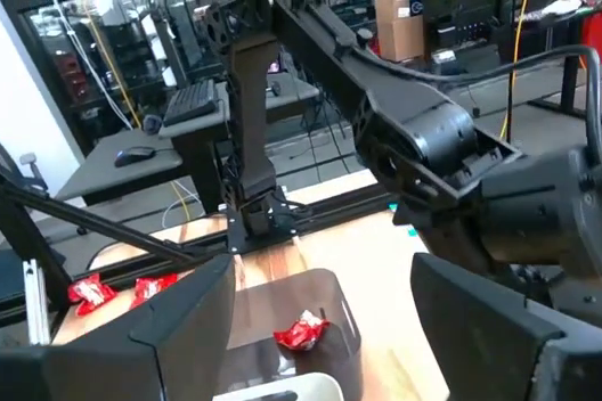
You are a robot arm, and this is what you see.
Measured from the fingertips, the red candy packet located at (300, 337) is 0.34 m away.
